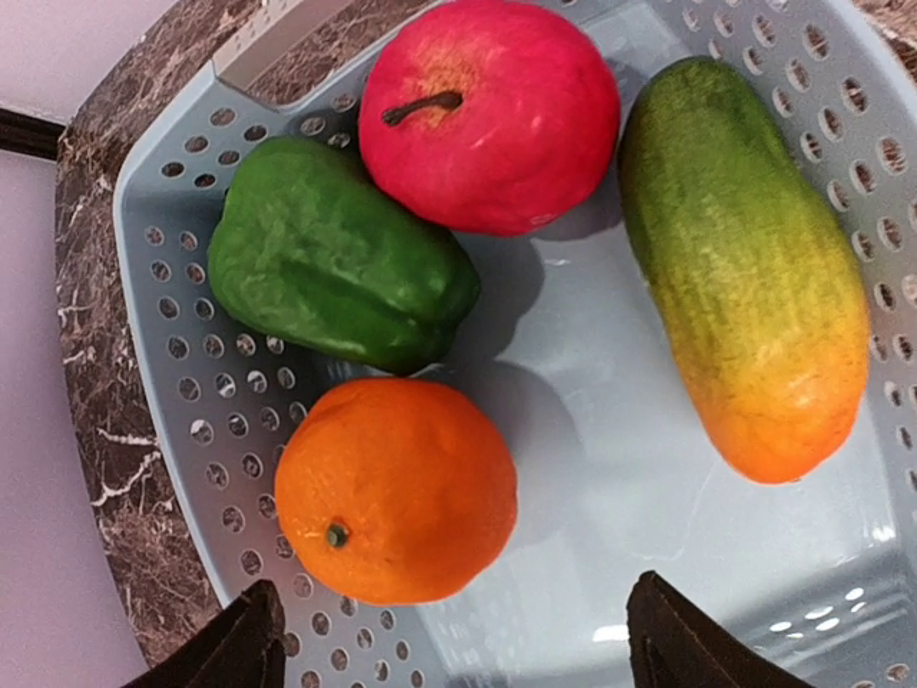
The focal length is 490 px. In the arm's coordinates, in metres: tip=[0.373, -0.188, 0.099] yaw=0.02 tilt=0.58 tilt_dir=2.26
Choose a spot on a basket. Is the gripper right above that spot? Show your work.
Basket: at (804, 566)
Where the gripper would land: (516, 534)
Gap right in the picture ~ 0.099 m
Gap up in the picture ~ -0.026 m
Picture right, in the arm's axes = (cos(yaw), sin(yaw)) = (cos(0.02), sin(0.02)) = (1.000, 0.020)
Picture up, in the arm's axes = (-sin(yaw), cos(yaw)) = (-0.020, 1.000)
Move = gap right * picture right + gap up * picture up = 0.099 * (1.000, 0.020) + (-0.026) * (-0.020, 1.000) = (0.100, -0.024) m
Goal = tip + move = (0.373, -0.188) + (0.100, -0.024) = (0.473, -0.212) m
Length of the move = sqrt(0.100**2 + (-0.024)**2) = 0.103 m
Lined up (within 0.02 m)? 0.103 >= 0.02, so no
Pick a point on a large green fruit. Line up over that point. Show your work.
Large green fruit: at (323, 264)
Where the gripper would land: (516, 534)
Gap right in the picture ~ -0.049 m
Gap up in the picture ~ 0.079 m
Picture right, in the arm's axes = (cos(yaw), sin(yaw)) = (cos(0.02), sin(0.02)) = (1.000, 0.020)
Picture up, in the arm's axes = (-sin(yaw), cos(yaw)) = (-0.020, 1.000)
Move = gap right * picture right + gap up * picture up = -0.049 * (1.000, 0.020) + 0.079 * (-0.020, 1.000) = (-0.051, 0.078) m
Goal = tip + move = (0.373, -0.188) + (-0.051, 0.078) = (0.322, -0.110) m
Length of the move = sqrt((-0.051)**2 + 0.078**2) = 0.093 m
Already lined up (within 0.02 m)? 0.093 >= 0.02, so no
